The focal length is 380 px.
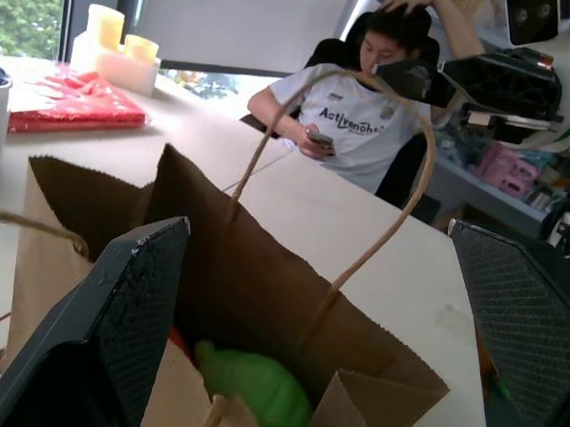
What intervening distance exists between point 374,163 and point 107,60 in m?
0.802

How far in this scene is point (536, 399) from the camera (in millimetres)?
68

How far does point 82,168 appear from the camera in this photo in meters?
0.181

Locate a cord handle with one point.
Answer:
[429, 160]

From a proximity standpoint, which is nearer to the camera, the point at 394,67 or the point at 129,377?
the point at 129,377

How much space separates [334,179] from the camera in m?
0.758

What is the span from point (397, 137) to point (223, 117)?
0.635 meters

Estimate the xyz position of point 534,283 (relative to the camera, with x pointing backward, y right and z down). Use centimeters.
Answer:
(-6.9, 4.6, 1.3)

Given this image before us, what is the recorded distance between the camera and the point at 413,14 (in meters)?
1.002

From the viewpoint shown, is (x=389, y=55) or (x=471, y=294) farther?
(x=389, y=55)

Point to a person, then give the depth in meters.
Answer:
(358,121), 1.138 meters

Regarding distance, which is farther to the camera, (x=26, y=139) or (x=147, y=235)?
(x=26, y=139)

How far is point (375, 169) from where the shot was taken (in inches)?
46.86

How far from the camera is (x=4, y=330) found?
0.249 metres

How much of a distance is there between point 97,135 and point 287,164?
0.332m

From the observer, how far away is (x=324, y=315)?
213 mm

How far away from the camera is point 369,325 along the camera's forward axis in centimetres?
20.1

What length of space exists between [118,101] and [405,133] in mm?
894

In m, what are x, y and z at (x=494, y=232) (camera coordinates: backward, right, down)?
(-0.081, 0.045, 0.004)
